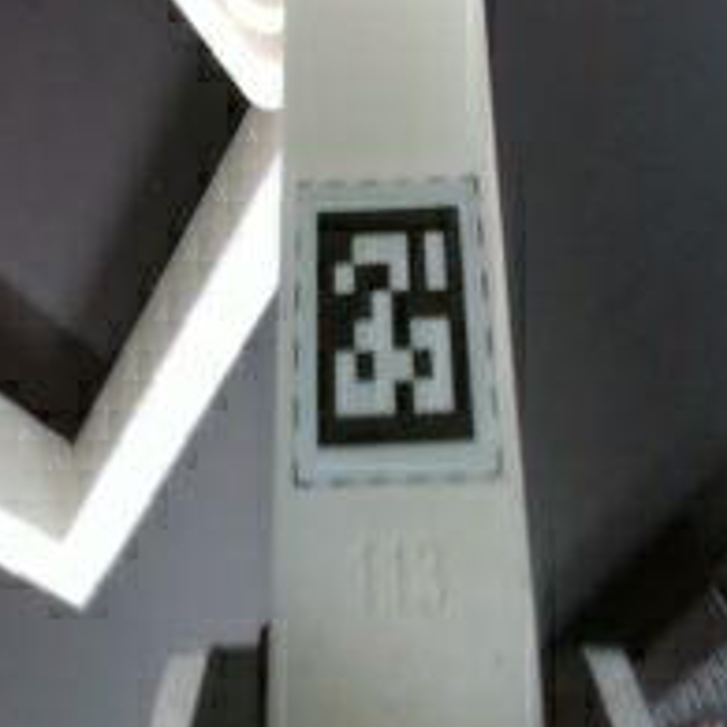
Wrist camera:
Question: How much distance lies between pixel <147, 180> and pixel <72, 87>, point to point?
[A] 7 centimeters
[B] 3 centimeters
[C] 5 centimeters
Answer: [B]

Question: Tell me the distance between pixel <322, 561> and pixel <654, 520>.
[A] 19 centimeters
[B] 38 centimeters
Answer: [B]

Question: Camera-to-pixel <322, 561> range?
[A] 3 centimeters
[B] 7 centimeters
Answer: [B]

